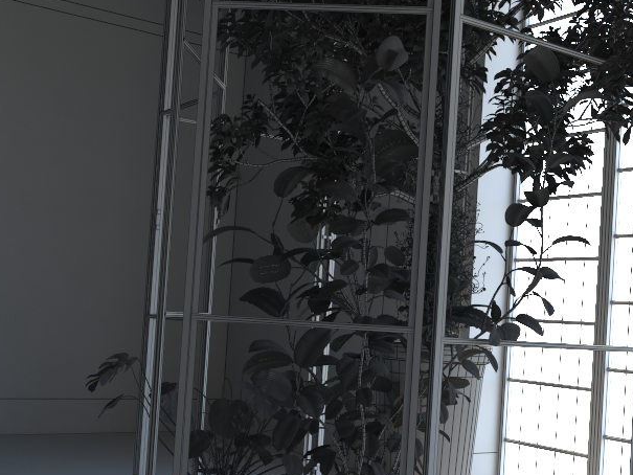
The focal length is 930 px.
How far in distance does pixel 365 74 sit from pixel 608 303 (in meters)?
3.33

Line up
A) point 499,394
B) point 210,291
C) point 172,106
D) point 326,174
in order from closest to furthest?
point 172,106 < point 326,174 < point 210,291 < point 499,394

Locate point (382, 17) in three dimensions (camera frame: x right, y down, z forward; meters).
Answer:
(0.28, -0.91, 3.91)

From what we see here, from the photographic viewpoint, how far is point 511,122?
4.00m

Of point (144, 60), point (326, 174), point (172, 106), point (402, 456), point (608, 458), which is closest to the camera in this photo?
point (402, 456)

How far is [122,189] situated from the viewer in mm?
8720

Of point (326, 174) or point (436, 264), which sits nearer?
point (436, 264)

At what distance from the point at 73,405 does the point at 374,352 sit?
4.90 metres

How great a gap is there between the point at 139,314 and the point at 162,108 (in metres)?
3.94

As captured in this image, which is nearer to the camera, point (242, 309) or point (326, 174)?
point (326, 174)

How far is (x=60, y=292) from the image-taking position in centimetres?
836

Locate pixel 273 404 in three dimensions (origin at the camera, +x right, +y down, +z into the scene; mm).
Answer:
(-172, 669, 3696)

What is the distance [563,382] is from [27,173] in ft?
16.2

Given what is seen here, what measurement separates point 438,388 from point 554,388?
3.24 meters

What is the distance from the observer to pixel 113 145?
869 centimetres

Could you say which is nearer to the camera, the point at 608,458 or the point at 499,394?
the point at 608,458

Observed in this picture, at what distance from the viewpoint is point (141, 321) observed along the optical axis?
28.8 feet

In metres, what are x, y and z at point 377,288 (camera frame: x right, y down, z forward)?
(0.27, 0.23, 4.11)

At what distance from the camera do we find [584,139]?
14.9ft

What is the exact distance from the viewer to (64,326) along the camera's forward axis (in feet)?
27.4

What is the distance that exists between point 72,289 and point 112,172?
114 centimetres

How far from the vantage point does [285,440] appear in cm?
327

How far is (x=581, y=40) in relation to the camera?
4.58 m
